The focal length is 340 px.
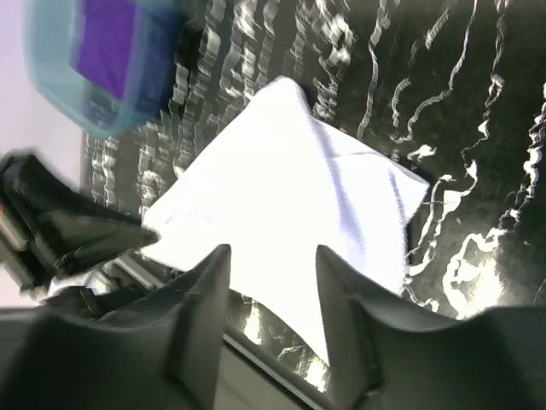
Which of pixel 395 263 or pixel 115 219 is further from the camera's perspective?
pixel 395 263

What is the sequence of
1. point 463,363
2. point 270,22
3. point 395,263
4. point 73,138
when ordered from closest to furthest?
point 463,363 < point 395,263 < point 270,22 < point 73,138

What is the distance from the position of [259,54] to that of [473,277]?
0.322m

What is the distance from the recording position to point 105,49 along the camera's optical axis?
0.570 m

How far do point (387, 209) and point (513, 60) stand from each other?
0.149m

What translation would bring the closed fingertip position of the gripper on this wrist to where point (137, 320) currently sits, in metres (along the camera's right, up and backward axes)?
(-0.027, -0.004, 0.080)

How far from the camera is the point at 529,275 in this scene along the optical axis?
0.256 meters

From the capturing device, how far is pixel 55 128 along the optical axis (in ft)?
2.196

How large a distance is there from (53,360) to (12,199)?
0.828 ft

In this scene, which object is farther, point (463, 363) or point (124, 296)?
point (124, 296)

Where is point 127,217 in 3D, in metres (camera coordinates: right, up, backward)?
(-0.133, -0.008, -0.297)

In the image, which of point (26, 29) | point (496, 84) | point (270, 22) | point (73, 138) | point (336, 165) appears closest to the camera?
point (496, 84)

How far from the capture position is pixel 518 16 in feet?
0.802

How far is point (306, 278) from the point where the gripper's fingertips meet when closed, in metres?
0.239

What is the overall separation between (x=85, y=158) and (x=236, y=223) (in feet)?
1.448

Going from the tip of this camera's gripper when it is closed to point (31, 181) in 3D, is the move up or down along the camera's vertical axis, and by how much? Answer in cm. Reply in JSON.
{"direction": "up", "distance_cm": 3.9}

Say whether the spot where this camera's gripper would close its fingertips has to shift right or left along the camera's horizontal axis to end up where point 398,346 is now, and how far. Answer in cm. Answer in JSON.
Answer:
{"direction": "right", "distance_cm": 2.1}

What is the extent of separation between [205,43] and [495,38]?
33.5 cm

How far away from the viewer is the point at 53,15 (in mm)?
588

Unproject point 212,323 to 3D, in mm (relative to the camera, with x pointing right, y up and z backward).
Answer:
(-21, -38, -111)

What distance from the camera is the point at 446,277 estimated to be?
0.293 m

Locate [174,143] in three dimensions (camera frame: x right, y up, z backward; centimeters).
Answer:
(-15.4, 9.7, -50.2)

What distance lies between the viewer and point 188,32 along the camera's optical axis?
45.9 centimetres

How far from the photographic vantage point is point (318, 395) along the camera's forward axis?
391 millimetres

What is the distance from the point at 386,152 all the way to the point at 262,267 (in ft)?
0.663

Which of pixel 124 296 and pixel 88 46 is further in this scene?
pixel 88 46

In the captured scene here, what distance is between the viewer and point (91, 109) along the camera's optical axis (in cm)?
64.3
